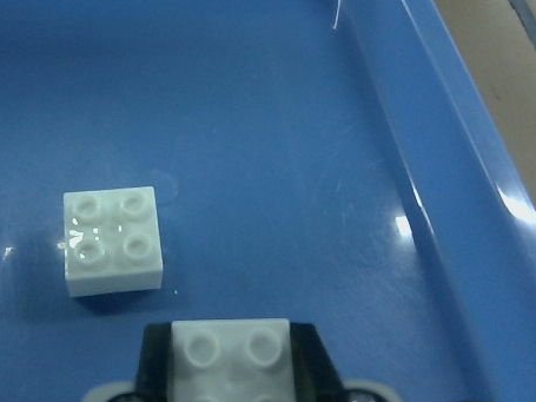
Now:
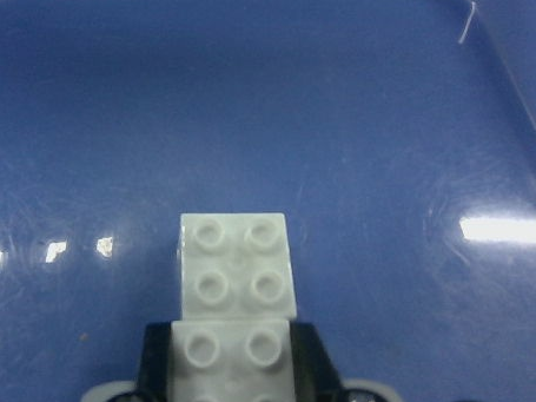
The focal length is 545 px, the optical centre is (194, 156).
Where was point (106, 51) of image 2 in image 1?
[12, 40]
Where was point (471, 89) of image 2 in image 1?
[331, 70]
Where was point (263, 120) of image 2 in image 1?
[148, 99]
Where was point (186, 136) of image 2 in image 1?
[80, 113]
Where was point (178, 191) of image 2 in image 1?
[70, 160]
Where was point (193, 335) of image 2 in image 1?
moved
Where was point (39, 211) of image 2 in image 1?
out of view
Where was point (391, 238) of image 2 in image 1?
[250, 195]
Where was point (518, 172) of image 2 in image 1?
[363, 139]
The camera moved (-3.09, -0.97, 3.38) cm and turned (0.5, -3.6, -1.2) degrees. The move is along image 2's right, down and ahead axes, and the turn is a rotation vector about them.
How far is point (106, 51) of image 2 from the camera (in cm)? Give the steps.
Match in image 1: (12, 40)
Lens distortion: small
With the camera's turn undone = (12, 40) rotated by (-0.5, 3.6, 1.2) degrees = (52, 44)
Disparity in x = 52 − 106 = -54 px
Pixels from centre = 52 − 194 = -142 px
Depth = (focal length × move right − pixels from centre × move ahead) ÷ disparity = (545 × (-3.09) − (-142) × 3.38) ÷ (-54) = (-1684.05 − (-479.96)) ÷ (-54) = -1204.09 ÷ (-54) = 22.3 cm
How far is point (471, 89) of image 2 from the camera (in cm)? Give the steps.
Match in image 1: (331, 70)
Lens distortion: small
With the camera's turn undone = (331, 70) rotated by (-0.5, 3.6, 1.2) degrees = (370, 77)
Disparity in x = 370 − 471 = -101 px
Pixels from centre = 370 − 194 = 176 px
Depth = (focal length × move right − pixels from centre × move ahead) ÷ disparity = (545 × (-3.09) − 176 × 3.38) ÷ (-101) = (-1684.05 − 594.88) ÷ (-101) = -2278.93 ÷ (-101) = 22.6 cm
